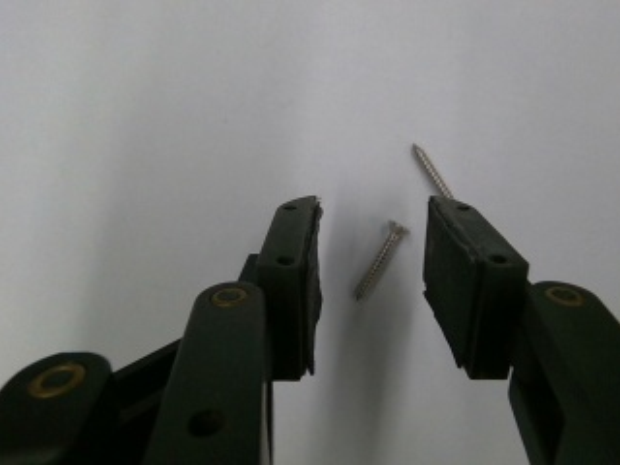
Question: In this picture, how far from the camera is the short screw near <380, 260>? Answer None if you can't see it.
Answer: Approx. 12.0 centimeters.

Question: What's the camera depth reading for the white table sheet near <126, 117>? Answer None if you can't see it.
Answer: Approx. 12.6 centimeters.

